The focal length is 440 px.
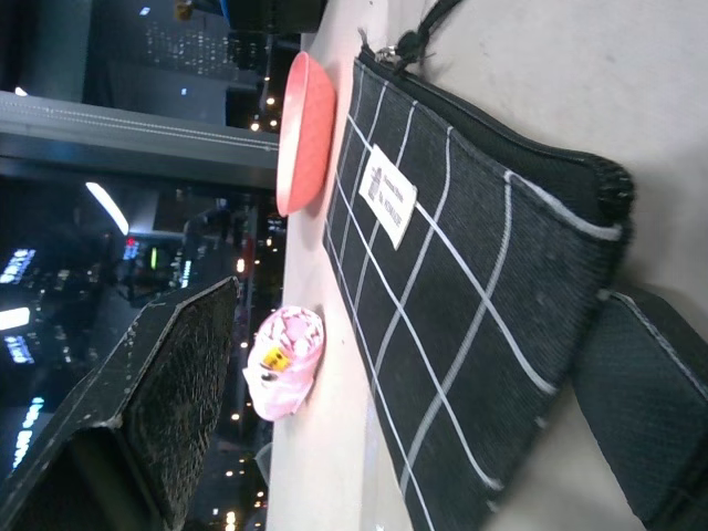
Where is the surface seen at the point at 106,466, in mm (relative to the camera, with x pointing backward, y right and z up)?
(-57, -32, -26)

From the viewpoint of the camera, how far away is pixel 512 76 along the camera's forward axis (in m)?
0.118

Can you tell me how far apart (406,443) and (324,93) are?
0.962 ft

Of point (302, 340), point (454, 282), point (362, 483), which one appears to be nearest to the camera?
point (454, 282)

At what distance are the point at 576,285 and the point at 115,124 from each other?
0.912 meters

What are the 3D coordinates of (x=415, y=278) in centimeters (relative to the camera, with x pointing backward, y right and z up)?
(-15.7, 2.2, -0.3)

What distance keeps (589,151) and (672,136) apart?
0.017m

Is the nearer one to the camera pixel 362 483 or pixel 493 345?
pixel 493 345

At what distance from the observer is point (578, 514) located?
88mm

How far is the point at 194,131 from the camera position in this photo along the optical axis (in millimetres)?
815

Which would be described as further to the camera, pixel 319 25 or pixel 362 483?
pixel 319 25

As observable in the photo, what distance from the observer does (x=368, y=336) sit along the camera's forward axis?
200mm

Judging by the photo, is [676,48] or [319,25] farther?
[319,25]

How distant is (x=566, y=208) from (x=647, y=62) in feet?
0.100

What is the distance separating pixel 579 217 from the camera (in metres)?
0.082

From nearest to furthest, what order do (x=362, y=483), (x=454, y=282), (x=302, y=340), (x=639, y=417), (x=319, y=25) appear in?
(x=639, y=417)
(x=454, y=282)
(x=362, y=483)
(x=302, y=340)
(x=319, y=25)

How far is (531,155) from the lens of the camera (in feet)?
0.327

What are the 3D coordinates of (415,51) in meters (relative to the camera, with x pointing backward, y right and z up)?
(-0.176, 0.025, 0.089)

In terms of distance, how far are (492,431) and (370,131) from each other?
156 millimetres

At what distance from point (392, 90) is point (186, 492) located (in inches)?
6.70

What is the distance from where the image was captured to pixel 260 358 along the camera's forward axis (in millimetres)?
337

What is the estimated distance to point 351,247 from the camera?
0.784ft

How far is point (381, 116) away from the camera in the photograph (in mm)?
202
